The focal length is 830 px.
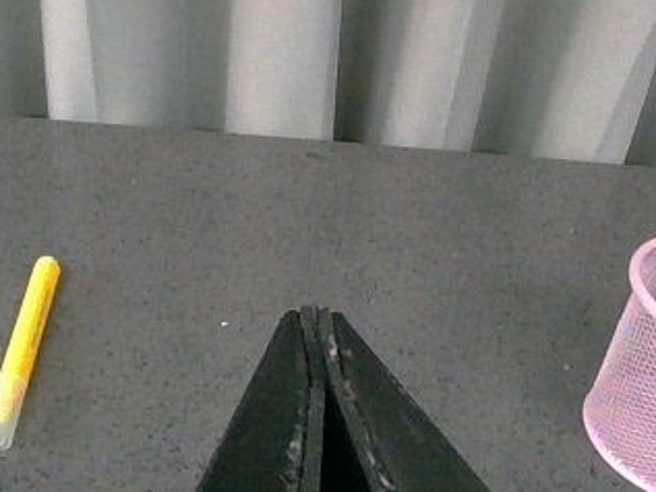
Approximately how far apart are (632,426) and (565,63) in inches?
12.96

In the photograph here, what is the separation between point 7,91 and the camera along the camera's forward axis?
671 millimetres

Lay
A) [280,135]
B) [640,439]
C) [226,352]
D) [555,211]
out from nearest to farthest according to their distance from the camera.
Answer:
[640,439]
[226,352]
[555,211]
[280,135]

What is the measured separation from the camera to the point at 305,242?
1.802 ft

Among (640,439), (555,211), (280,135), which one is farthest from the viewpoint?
(280,135)

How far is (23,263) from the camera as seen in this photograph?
0.50m

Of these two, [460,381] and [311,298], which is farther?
[311,298]

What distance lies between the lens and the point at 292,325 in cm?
9.5

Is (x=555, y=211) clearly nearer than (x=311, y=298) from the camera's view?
No

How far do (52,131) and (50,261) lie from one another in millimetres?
193

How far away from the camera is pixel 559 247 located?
58.2cm

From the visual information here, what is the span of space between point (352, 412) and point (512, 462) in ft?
1.19

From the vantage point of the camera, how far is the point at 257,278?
0.51m

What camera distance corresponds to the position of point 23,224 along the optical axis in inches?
20.89

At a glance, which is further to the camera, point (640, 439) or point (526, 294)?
point (526, 294)

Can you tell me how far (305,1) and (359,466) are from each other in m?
0.54

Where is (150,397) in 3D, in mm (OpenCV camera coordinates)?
(-91, 78, 422)

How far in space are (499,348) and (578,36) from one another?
0.901 ft

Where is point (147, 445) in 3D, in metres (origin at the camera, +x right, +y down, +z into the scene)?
(-0.087, 0.096, 0.398)

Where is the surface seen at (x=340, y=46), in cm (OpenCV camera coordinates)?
(0.9, -15.5, 63.7)

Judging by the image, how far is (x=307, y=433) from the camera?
0.256 ft

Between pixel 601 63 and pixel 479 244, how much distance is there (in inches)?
7.23

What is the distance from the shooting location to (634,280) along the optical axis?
1.294 ft
